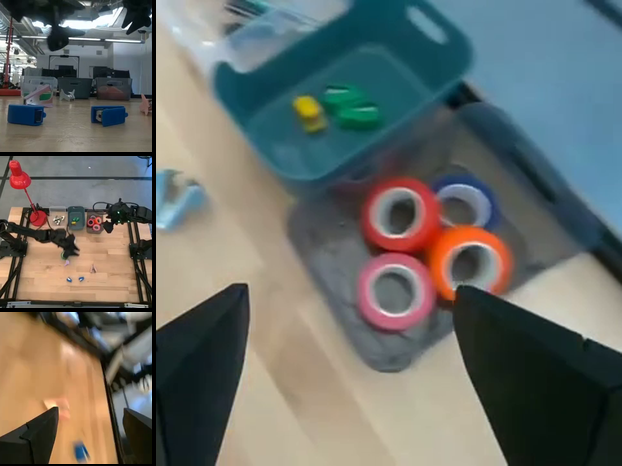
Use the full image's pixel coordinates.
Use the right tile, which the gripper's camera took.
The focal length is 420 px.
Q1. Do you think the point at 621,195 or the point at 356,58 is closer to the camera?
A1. The point at 356,58

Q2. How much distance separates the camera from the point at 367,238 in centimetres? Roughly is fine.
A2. 38 cm

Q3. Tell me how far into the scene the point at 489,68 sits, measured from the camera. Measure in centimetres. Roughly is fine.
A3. 147 cm

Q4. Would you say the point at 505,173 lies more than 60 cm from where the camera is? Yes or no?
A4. No

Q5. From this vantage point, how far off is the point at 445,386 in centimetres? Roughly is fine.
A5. 35 cm

